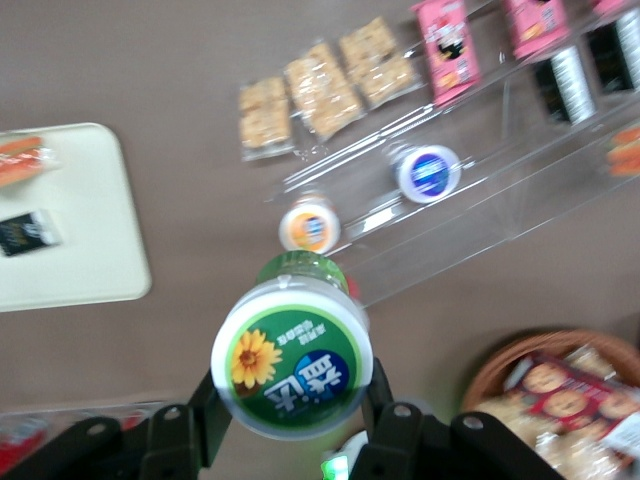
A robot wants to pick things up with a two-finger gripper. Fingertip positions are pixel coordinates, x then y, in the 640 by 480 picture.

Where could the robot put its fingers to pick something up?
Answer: [[406, 206], [436, 137]]

